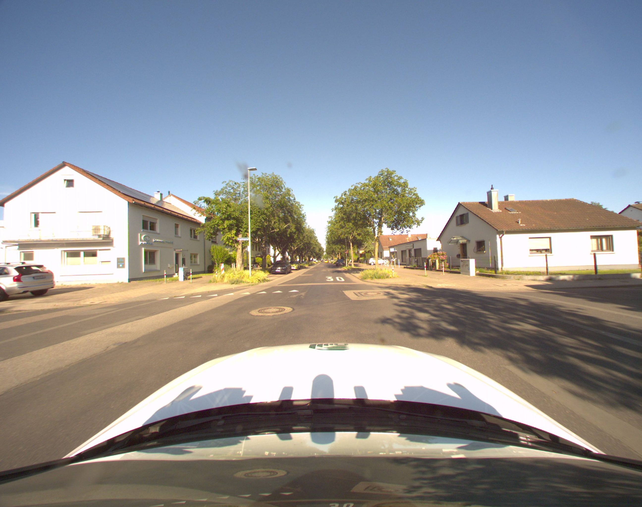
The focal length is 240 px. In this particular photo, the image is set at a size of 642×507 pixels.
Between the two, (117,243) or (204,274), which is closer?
(117,243)

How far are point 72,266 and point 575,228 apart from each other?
122 feet

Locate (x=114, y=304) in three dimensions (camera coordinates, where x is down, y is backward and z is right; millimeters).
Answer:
(2190, -10125, -8883)

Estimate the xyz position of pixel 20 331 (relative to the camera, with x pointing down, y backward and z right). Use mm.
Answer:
(1950, -5960, -7560)

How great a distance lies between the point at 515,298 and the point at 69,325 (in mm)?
13191

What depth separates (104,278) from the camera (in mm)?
17770

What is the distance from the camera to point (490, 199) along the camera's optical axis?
801 inches

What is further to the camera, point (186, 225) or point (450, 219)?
point (186, 225)

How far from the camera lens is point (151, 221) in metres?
21.0

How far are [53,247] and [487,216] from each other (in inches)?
1298

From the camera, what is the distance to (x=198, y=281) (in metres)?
19.1

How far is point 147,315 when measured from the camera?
23.9ft

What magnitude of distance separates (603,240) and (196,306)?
88.4 ft

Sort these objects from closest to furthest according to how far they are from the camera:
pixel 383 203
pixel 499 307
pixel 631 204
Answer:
pixel 499 307 → pixel 383 203 → pixel 631 204

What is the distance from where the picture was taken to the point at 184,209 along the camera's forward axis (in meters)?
30.7

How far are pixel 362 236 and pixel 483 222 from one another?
19.0m

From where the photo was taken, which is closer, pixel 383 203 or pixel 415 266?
pixel 383 203

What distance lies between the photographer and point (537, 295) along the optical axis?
27.7 feet

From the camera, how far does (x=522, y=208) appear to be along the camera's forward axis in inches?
795

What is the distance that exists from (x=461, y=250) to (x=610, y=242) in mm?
9532

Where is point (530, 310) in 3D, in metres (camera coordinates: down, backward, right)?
(1.48, -6.21, 5.30)

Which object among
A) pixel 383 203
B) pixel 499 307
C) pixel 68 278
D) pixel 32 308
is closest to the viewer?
pixel 499 307

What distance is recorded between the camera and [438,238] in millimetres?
26171
